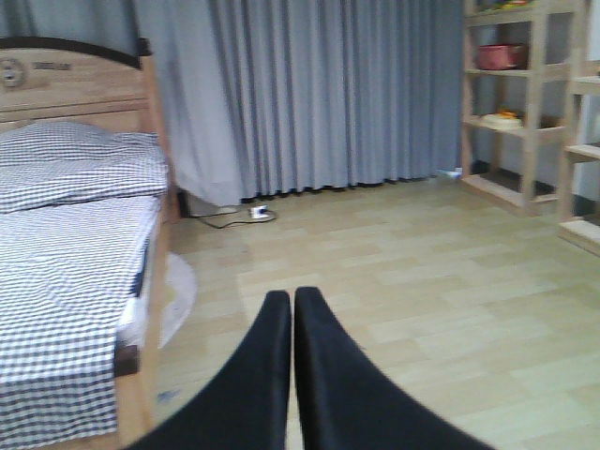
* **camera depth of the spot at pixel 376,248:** 2.460 m
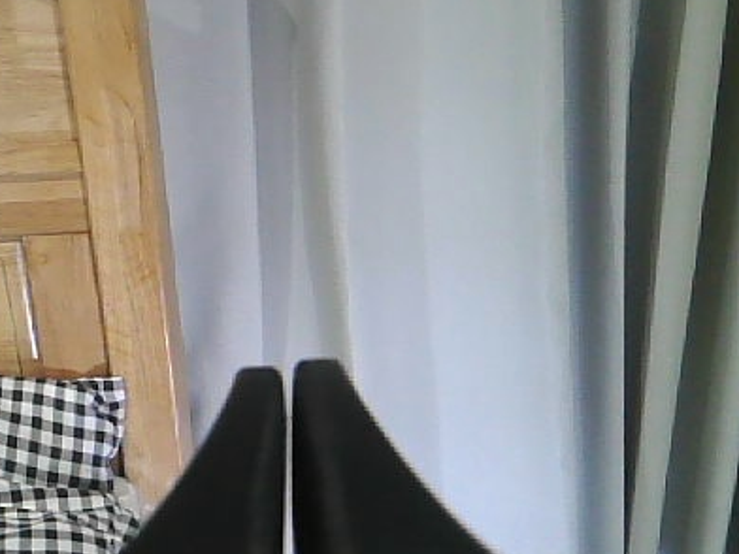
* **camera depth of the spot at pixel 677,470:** 1.239 m
